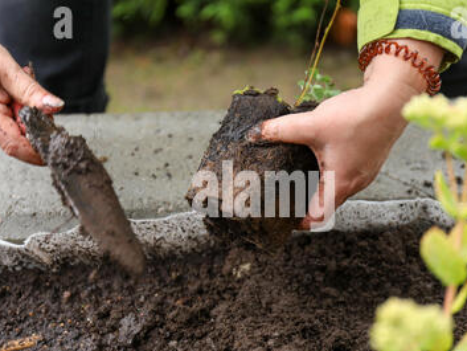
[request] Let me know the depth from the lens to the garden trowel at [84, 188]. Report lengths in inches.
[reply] 30.0 inches.
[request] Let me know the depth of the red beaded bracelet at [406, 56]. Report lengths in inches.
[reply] 31.1 inches.
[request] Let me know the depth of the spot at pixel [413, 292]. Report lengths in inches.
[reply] 35.4 inches.
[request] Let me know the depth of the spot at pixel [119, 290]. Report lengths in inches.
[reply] 36.4 inches.
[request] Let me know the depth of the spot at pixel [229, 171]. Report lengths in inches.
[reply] 32.3 inches.
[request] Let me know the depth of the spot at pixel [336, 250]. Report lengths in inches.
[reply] 37.1 inches.
